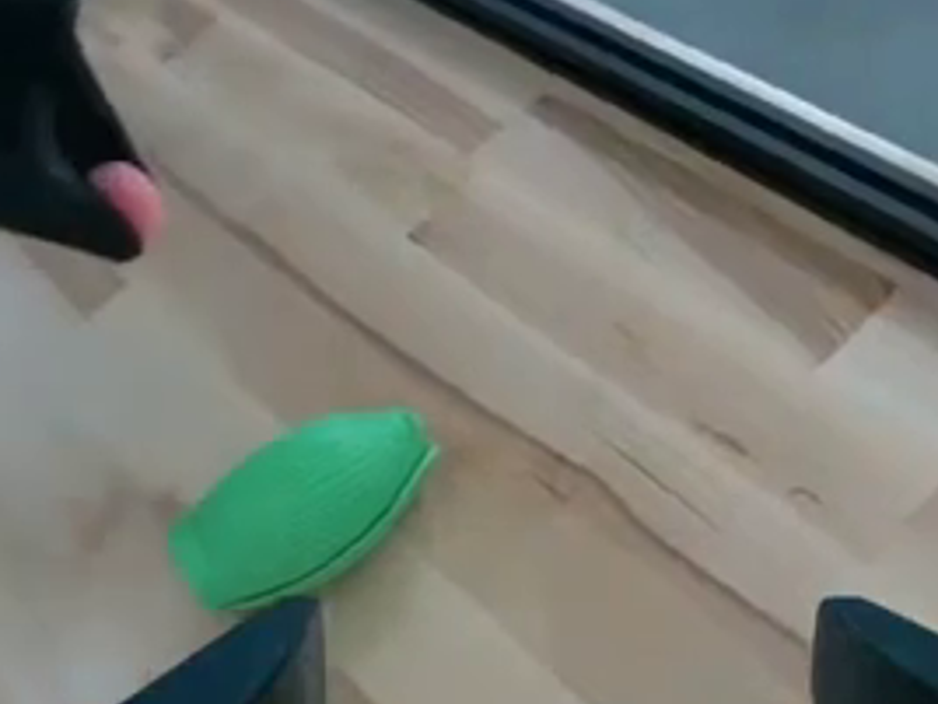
(1) Would you mind estimating how wide the green pod @ (299,513) is? Tell me briefly.
Solution: Close to 4.7 cm.
(2) Okay, and how long is the green pod @ (299,513)? Tell me briefly.
Solution: 8.8 cm, roughly.
(3) How far is the green pod @ (299,513) from me, looking through this camera? Tell me briefly.
Solution: Its depth is about 35.6 cm.
